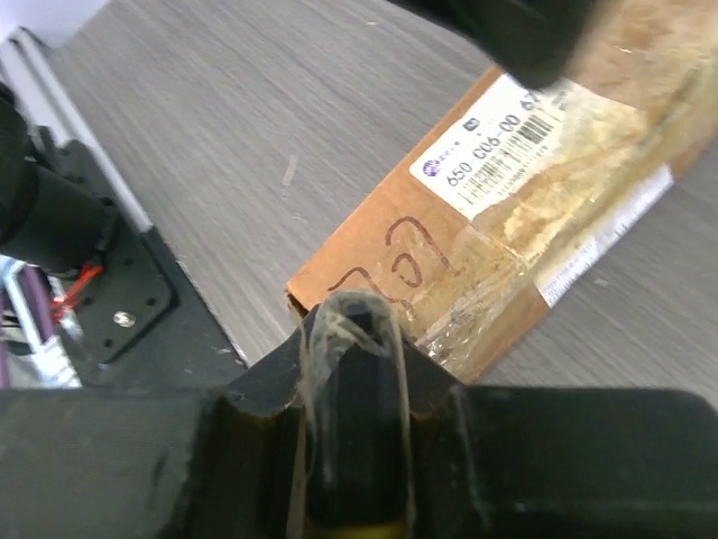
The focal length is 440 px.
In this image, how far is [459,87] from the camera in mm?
276

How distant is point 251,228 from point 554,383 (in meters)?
0.203

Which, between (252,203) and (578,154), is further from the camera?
(252,203)

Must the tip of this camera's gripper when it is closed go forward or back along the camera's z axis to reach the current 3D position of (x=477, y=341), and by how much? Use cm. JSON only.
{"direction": "forward", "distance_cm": 2.0}

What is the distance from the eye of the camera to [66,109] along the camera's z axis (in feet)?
1.319

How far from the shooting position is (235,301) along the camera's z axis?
27.9 centimetres

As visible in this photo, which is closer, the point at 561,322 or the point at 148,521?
the point at 148,521

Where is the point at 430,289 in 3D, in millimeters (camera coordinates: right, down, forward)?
(27, 8, 170)

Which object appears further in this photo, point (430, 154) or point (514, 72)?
point (430, 154)

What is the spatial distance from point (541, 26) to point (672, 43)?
0.117 m

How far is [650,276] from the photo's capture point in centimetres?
21.0

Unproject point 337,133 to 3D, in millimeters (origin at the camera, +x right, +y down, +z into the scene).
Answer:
(-16, -91, 295)

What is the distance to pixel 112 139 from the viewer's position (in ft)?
1.207

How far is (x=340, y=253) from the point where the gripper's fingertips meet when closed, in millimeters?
44

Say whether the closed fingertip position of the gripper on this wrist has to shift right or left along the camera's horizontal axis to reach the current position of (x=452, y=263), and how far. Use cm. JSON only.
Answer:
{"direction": "right", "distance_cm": 3.8}

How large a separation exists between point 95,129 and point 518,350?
38.5 centimetres

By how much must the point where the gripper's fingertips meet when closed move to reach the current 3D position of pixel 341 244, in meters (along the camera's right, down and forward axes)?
(-0.005, -0.028, 0.036)

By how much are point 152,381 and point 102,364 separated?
0.044 meters

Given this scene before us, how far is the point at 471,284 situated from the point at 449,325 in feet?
0.057

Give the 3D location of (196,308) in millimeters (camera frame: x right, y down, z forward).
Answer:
(-107, 26, 286)

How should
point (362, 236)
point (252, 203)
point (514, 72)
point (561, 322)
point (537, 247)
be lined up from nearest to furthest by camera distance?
point (514, 72) < point (537, 247) < point (362, 236) < point (561, 322) < point (252, 203)

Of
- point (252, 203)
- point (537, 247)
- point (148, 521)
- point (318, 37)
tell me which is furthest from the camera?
point (318, 37)

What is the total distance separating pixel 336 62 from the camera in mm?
315

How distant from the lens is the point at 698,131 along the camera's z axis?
0.185 metres

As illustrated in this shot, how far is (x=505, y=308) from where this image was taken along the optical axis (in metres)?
0.168

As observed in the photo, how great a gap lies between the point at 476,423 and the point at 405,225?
0.495 feet

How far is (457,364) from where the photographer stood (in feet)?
0.554
